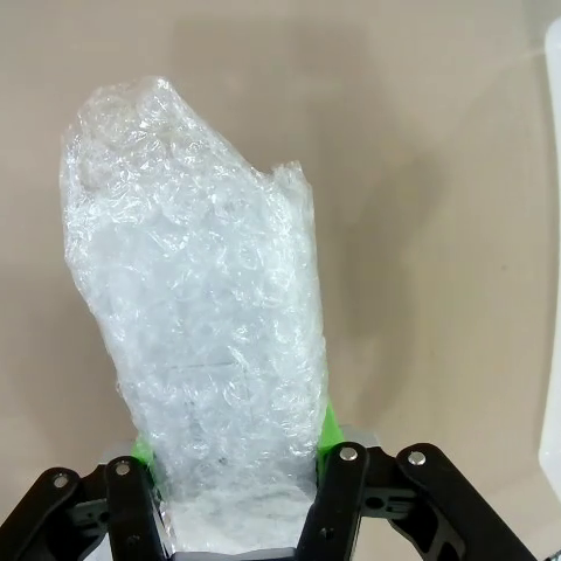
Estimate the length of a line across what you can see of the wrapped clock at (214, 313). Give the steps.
Actual size ≈ 5.9 cm
Edge pixels: (97, 323), (320, 305)
Apparent size = sqrt((320 - 97)^2 + (323 - 305)^2) = 224 px
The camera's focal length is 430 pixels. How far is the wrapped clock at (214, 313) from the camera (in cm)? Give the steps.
Distance = focal length * actual size / apparent size = 430 * 5.9 / 224 = 11.3 cm
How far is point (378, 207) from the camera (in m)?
0.175
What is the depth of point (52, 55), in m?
0.146
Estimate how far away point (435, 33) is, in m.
0.149
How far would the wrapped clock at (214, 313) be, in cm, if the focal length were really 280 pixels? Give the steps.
Distance = focal length * actual size / apparent size = 280 * 5.9 / 224 = 7.4 cm
